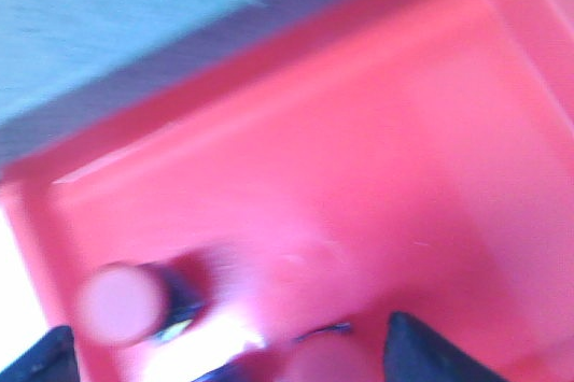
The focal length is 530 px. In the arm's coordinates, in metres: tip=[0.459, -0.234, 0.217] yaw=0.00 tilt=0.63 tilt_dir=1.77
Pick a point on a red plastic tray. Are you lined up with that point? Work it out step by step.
Red plastic tray: at (369, 166)
Where the gripper would land, going straight down: (286, 356)
Error right in the image ≈ 0.053 m
Error up in the image ≈ 0.103 m
Image right, in the arm's axes = (cos(yaw), sin(yaw)) = (cos(0.00), sin(0.00)) = (1.000, 0.000)
Image up, in the arm's axes = (-sin(yaw), cos(yaw)) = (0.000, 1.000)
Move = error right × image right + error up × image up = 0.053 × (1.000, 0.000) + 0.103 × (0.000, 1.000) = (0.053, 0.103) m
Target = tip + move = (0.459, -0.234) + (0.053, 0.103) = (0.512, -0.131) m
Distance to move = √(0.053² + 0.103²) = 0.116 m
Lined up (within 0.02 m)? 0.116 ≥ 0.02, so no
